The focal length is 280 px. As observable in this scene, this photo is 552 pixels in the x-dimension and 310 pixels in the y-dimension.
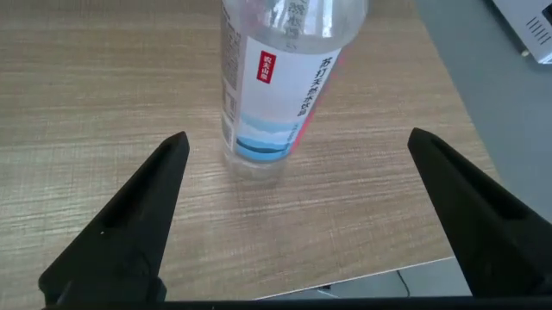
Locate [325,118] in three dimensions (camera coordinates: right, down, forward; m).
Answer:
(0.048, -0.034, 0.273)

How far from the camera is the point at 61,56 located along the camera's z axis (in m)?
0.244

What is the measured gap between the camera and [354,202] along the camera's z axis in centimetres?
24.5

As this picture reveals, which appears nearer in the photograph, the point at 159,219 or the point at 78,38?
the point at 159,219

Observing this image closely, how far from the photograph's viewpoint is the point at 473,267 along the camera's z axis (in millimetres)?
81

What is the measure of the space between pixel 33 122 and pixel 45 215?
0.251ft

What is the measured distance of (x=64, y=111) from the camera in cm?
22.5

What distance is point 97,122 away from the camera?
0.226 m

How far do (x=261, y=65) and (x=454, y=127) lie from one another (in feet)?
0.912

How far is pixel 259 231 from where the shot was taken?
219 millimetres

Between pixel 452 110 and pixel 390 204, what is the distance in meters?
0.146

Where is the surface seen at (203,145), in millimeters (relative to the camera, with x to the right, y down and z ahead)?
(-61, -6, 236)

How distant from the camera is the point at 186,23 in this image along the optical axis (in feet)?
0.935

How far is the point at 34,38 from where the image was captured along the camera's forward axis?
9.68 inches

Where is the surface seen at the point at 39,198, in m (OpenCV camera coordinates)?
(-0.167, 0.032, 0.197)

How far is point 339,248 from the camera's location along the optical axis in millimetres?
227

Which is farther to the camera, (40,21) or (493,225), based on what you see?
(40,21)

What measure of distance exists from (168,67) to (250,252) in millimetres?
181

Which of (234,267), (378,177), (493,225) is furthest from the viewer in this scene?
(378,177)

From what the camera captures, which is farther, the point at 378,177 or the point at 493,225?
the point at 378,177

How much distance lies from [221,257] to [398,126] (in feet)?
0.693

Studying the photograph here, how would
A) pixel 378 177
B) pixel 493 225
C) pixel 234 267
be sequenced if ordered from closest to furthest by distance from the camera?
pixel 493 225 < pixel 234 267 < pixel 378 177

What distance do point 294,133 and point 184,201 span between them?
0.109m
